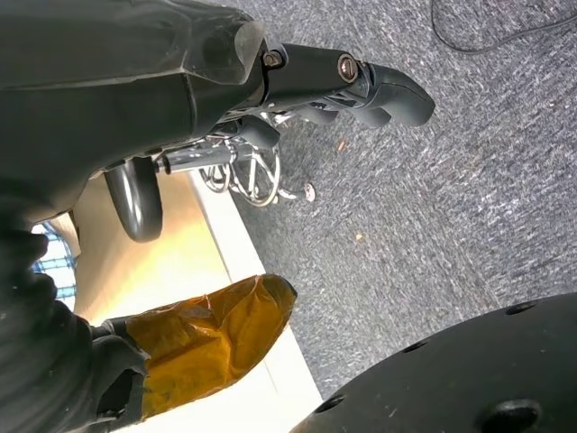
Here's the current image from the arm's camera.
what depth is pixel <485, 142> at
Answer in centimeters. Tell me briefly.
Its depth is about 40.0 centimetres.
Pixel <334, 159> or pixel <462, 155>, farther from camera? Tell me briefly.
Pixel <334, 159> is further.
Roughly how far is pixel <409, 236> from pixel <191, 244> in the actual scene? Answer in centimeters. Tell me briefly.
44.5 centimetres
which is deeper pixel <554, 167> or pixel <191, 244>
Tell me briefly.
It's pixel <191, 244>.
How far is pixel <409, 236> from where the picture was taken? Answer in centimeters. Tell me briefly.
The depth is 51.9 centimetres.
